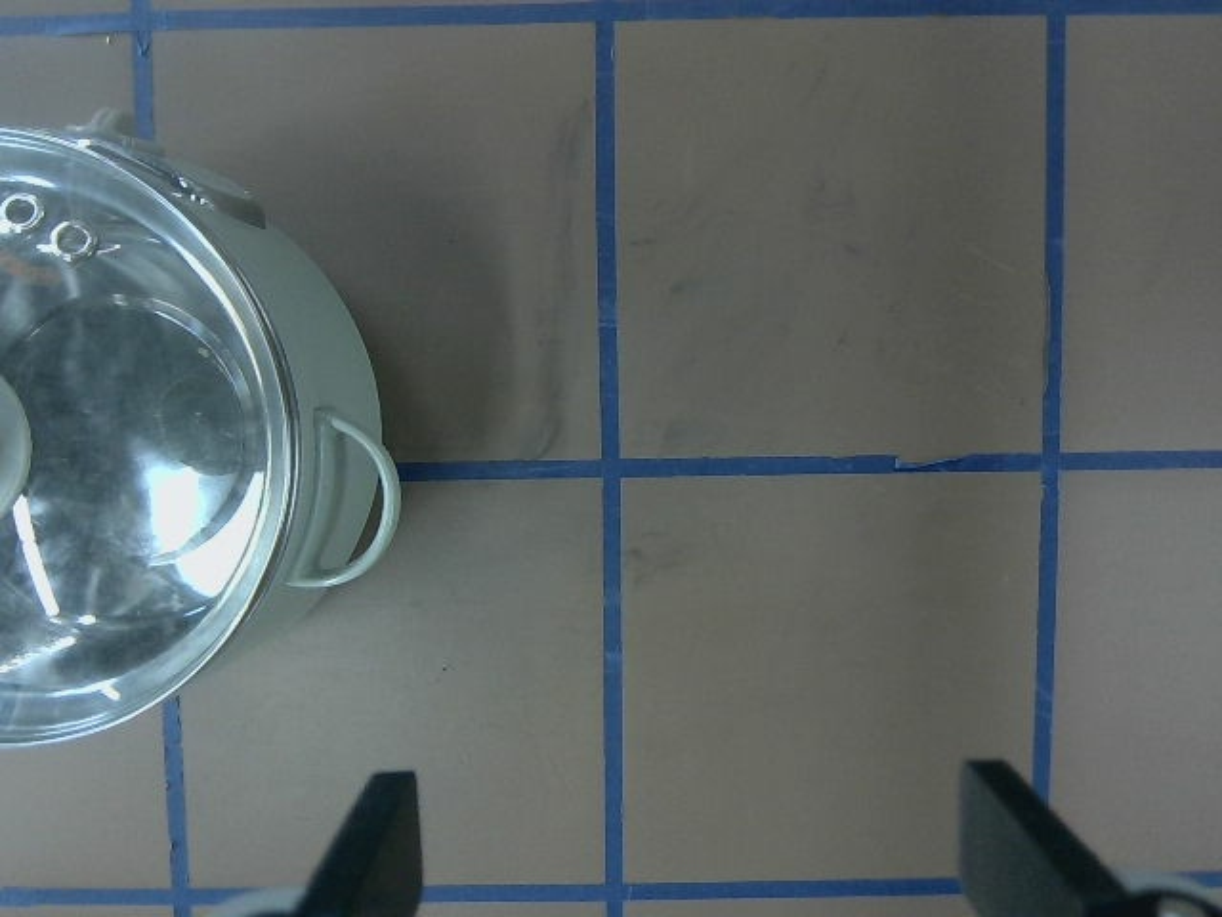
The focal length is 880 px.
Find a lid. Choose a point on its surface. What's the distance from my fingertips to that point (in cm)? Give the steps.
Where the fingertips would meet: pixel (682, 784), depth ≈ 16.0 cm
Lid: pixel (146, 419), depth ≈ 39.4 cm
Ahead = object depth - fingertip depth = 39.4 - 16.0 = 23.4 cm
Right of the fingertips ≈ -22.4 cm
Down from the fingertips ≈ -7.5 cm
Straight-line distance = sqrt(ahead^2 + right^2 + down^2) = sqrt(23.4^2 + (-22.4)^2 + (-7.5)^2) = 33.3 cm
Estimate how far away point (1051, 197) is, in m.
0.464
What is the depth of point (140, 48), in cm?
45.8
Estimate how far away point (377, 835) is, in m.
0.122
